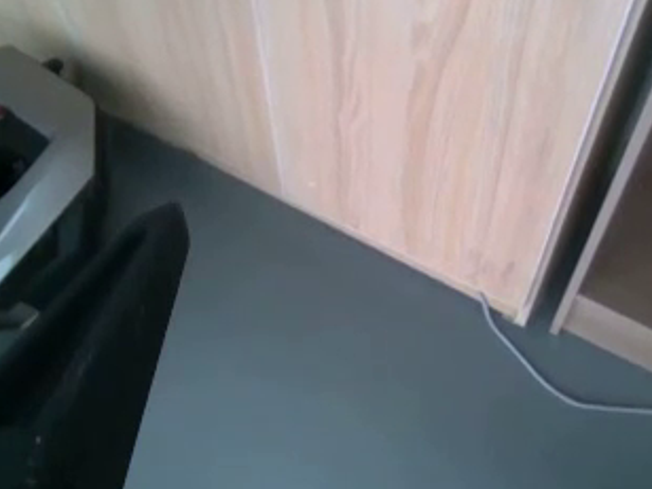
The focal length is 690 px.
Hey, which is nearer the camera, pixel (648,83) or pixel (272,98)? pixel (648,83)
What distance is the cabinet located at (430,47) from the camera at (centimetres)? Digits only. 79.6
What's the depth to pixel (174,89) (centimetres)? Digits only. 115.8
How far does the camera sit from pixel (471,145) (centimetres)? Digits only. 87.6
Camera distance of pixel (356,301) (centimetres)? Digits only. 122.6
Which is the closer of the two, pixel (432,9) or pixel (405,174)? pixel (432,9)
